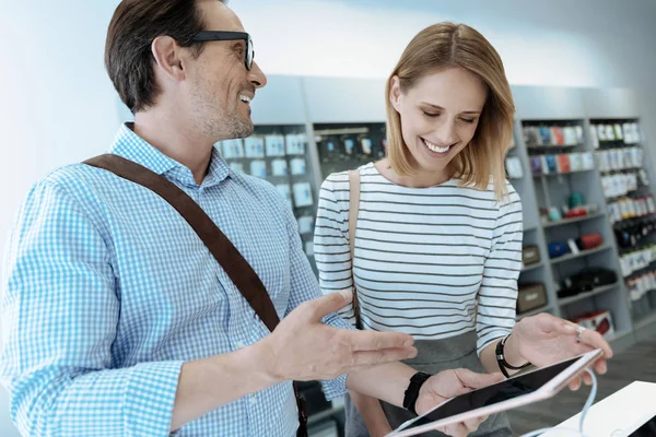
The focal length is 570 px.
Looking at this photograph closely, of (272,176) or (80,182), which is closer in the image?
(80,182)

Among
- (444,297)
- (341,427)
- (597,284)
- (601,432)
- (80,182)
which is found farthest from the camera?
(597,284)

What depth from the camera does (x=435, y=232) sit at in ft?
5.62

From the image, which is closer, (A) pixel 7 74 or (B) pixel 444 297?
(B) pixel 444 297

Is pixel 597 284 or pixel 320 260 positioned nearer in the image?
pixel 320 260

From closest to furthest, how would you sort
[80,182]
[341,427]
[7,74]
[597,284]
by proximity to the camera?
[80,182], [7,74], [341,427], [597,284]

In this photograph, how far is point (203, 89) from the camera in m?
1.32

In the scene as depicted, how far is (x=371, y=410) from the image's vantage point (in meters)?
1.67

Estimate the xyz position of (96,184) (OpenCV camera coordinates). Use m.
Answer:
(-0.45, -0.07, 1.12)

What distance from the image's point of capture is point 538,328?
1.30 m

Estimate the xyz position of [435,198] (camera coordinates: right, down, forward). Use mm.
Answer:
(326, -61, 1736)

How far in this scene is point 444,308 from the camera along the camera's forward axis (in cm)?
169

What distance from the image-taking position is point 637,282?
659cm

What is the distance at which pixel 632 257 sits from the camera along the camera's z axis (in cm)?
653

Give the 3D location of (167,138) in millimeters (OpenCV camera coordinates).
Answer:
(-371, -186, 1330)

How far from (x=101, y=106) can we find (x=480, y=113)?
2809mm

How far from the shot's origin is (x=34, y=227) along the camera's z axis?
3.33 ft

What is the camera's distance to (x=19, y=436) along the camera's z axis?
323 cm

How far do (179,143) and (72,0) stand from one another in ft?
9.61

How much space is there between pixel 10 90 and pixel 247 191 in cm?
267

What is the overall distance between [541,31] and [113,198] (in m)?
6.50

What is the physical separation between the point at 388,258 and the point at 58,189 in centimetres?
95

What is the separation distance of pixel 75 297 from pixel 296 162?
3.45 metres
